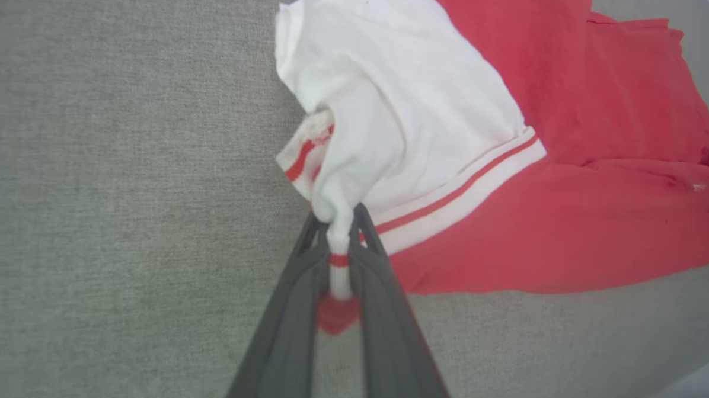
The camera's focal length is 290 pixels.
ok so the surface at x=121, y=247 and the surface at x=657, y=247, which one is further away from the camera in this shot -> the surface at x=657, y=247
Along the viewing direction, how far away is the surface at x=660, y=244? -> 8.7 inches
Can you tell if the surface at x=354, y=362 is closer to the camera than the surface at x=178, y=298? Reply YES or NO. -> NO
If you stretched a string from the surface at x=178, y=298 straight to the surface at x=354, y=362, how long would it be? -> 3.6 inches
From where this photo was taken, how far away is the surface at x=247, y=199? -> 5.6 inches
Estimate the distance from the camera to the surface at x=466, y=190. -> 6.4 inches
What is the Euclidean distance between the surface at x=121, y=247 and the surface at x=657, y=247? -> 13.9 inches
